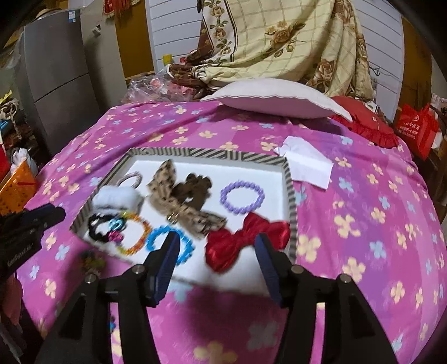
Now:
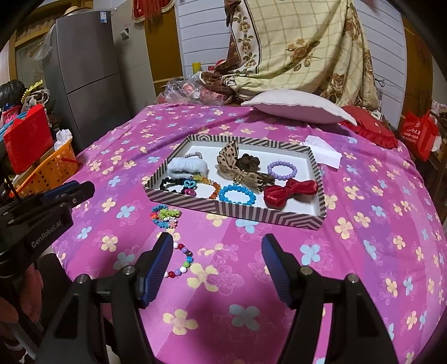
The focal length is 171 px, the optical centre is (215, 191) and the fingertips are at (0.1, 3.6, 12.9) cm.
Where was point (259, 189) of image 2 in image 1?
[201, 233]
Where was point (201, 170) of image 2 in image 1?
[127, 205]
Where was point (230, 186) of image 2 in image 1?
[162, 227]
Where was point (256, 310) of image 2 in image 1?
out of view
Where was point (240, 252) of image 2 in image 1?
[164, 327]
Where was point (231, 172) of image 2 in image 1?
[165, 206]
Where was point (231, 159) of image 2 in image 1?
[164, 188]
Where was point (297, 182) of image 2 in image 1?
[257, 224]
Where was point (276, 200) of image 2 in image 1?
[216, 261]
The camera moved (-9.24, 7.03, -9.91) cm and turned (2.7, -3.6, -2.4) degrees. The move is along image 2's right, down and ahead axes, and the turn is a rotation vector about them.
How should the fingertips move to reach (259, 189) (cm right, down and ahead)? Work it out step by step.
Match in image 1: (201, 233)
Lens distortion: small
Corrected for the turn = (201, 233) rotated by (-2.7, 3.6, 2.4) degrees = (210, 241)
Shift in y = 241 − 189 = 52 px
Pixels from centre = 241 − 191 = 50 px
Depth = (focal length × move down − pixels from centre × move ahead) / shift = (171 × 7.03 − 50 × (-9.91)) / 52 = (1202.13 − (-495.5)) / 52 = 1697.63 / 52 = 32.6 cm
Right of the camera ≈ 8.6 cm
Down from the camera ≈ -0.4 cm
Offset = (right, down, depth) − fingertips = (8.6, -0.4, 32.6) − (0.1, 3.6, 12.9) = (8.5, -4.0, 19.7) cm
If I closed now, would that point be between the fingertips? no
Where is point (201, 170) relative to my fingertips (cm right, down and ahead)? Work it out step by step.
Match in image 1: (127, 205)
Lens distortion: too large to triangulate
Estimated depth ≈ 34.4 cm
Right of the camera ≈ -3.0 cm
Down from the camera ≈ -4.3 cm
Offset = (right, down, depth) − fingertips = (-3.0, -4.3, 34.4) − (0.1, 3.6, 12.9) = (-3.1, -7.9, 21.5) cm
If I closed now, would that point be between the fingertips? no
